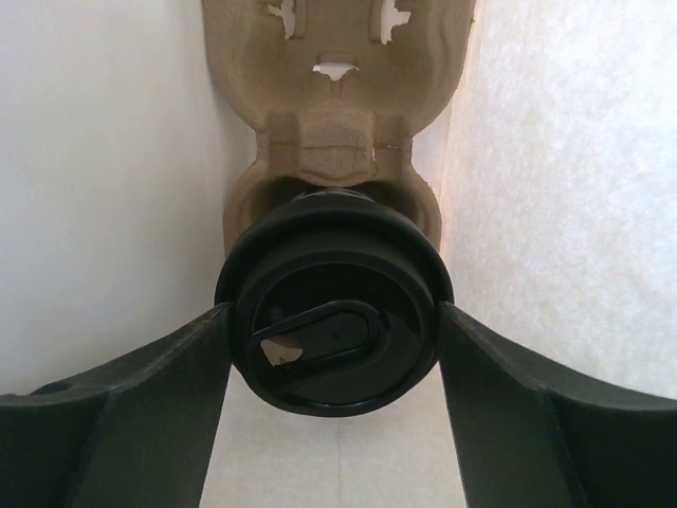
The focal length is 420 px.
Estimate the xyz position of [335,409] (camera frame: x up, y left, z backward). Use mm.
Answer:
(-57, 1, -156)

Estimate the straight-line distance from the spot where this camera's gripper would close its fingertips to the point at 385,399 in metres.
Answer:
0.039

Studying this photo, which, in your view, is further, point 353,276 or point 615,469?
point 353,276

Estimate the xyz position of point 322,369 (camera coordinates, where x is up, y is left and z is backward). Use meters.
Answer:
(-0.040, 0.006, -0.149)

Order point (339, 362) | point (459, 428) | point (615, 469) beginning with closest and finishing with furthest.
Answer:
point (615, 469)
point (459, 428)
point (339, 362)

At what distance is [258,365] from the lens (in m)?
0.147

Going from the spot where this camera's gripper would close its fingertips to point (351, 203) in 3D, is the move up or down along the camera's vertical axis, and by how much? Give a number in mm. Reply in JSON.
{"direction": "up", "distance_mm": 39}

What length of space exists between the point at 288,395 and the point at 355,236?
65 mm

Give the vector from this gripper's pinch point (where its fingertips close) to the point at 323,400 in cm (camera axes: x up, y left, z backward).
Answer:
(-3.5, 0.5, -0.8)

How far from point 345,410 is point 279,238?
69 mm

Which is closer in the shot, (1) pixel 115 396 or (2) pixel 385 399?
(1) pixel 115 396

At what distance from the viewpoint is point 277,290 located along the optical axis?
14.0 cm

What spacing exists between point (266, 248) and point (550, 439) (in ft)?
0.346

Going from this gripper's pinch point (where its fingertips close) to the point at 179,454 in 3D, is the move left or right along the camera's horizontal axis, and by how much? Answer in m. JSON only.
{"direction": "left", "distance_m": 0.036}

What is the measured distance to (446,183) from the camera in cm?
19.7

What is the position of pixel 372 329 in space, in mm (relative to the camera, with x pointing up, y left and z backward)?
(-25, -12, -144)

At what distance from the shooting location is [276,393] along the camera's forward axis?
5.99 inches

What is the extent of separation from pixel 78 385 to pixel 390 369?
102 mm

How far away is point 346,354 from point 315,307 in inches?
0.85

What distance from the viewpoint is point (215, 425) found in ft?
0.410

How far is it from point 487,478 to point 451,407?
3.1 centimetres

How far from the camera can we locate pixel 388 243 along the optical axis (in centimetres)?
14.4

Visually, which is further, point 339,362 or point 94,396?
point 339,362

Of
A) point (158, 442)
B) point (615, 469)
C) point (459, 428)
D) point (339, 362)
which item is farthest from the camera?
point (339, 362)

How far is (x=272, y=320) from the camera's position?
0.144 m

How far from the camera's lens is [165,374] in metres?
0.089

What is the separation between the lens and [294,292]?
14.1 cm
